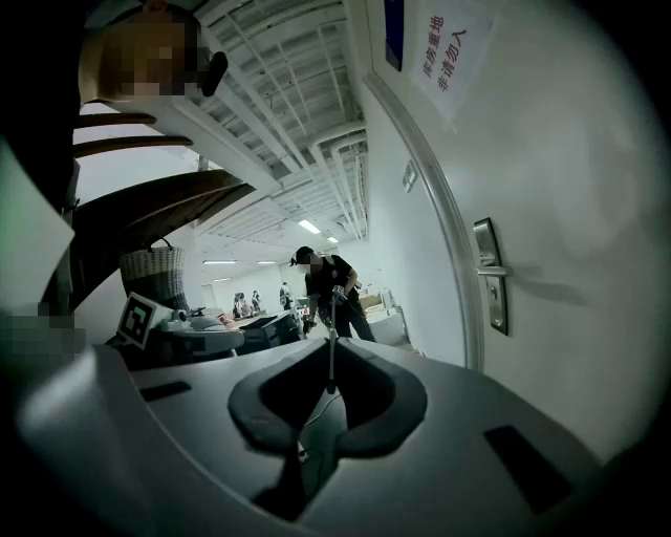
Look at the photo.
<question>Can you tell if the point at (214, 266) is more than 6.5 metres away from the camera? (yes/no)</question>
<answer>no</answer>
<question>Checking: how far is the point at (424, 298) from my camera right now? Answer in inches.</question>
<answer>43.1 inches</answer>
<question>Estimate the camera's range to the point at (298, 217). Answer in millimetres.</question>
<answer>3131 millimetres</answer>
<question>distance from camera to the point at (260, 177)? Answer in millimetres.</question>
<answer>1553 millimetres</answer>
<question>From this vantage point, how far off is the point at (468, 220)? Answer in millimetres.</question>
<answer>398 millimetres</answer>
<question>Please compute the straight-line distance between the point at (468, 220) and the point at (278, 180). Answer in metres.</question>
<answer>1.967 metres</answer>
